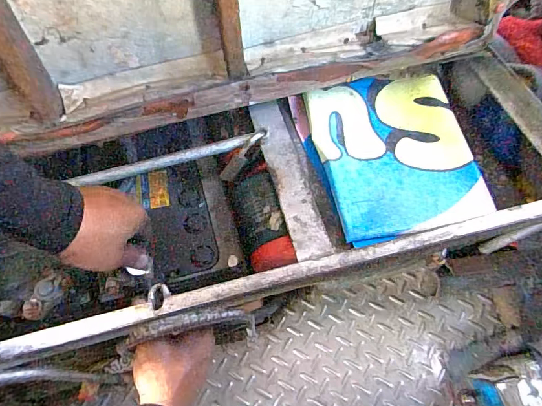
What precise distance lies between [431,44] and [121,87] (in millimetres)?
375

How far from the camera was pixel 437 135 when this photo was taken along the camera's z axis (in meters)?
0.52

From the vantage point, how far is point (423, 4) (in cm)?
47.9

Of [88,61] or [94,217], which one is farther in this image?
[88,61]

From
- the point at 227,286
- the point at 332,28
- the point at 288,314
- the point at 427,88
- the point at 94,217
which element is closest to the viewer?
the point at 94,217

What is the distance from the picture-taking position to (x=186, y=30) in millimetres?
426

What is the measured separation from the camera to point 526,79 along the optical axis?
48.3 cm

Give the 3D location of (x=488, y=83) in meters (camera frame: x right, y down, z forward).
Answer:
(0.283, -0.156, 0.506)

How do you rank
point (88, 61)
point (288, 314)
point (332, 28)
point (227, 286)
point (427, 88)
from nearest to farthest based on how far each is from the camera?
point (227, 286), point (88, 61), point (332, 28), point (427, 88), point (288, 314)

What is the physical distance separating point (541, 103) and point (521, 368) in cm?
33.2

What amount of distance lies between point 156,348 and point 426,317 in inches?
16.49

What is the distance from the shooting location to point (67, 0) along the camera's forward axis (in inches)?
14.51

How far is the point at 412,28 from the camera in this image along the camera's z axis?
19.40 inches

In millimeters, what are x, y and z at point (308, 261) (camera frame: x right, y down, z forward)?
(38, 59, 390)

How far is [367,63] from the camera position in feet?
1.55

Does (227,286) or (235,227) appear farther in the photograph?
(235,227)

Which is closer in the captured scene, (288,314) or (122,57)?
(122,57)

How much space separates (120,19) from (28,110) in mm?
149

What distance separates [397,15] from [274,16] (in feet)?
0.52

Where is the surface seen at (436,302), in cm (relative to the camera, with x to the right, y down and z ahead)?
(25.9, 15.5, 61.0)

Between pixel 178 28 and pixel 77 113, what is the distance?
144 mm

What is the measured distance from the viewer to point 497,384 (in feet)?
1.60

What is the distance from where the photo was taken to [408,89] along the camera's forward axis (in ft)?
1.80
